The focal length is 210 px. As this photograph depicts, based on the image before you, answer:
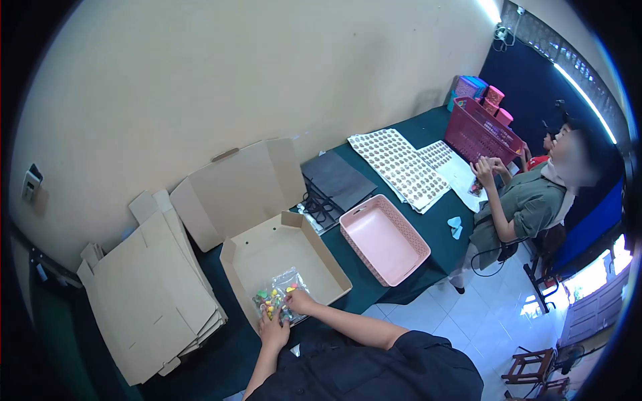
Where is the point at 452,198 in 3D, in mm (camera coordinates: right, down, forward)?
(670, -26, 924)

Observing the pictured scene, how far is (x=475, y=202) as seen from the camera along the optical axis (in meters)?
0.911

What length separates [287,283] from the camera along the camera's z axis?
657mm

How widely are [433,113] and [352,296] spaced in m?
1.606

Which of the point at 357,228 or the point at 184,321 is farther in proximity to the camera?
the point at 357,228

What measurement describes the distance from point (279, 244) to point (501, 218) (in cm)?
89.0

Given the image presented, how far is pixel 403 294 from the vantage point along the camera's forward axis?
2.422ft

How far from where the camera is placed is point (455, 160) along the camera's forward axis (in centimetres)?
113.2

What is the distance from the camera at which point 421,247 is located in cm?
72.8

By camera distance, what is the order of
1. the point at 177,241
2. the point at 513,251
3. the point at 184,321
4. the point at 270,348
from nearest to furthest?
the point at 184,321, the point at 270,348, the point at 177,241, the point at 513,251

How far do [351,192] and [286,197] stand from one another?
266 millimetres

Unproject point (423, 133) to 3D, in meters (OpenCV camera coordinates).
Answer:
(0.689, -0.490, 1.254)

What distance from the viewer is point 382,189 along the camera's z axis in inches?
34.86

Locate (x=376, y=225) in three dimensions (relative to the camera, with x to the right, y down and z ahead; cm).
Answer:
(21.5, 9.0, 83.7)

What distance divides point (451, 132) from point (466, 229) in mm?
721

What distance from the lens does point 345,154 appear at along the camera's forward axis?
99.6cm

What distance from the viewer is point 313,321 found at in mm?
556

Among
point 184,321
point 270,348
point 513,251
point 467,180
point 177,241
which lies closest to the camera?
point 184,321

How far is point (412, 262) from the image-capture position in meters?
0.741

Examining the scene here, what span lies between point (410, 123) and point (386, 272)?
1.086 metres

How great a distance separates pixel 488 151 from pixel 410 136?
549 mm

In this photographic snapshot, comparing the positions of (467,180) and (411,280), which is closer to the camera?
(411,280)

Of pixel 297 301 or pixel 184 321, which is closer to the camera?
pixel 184 321
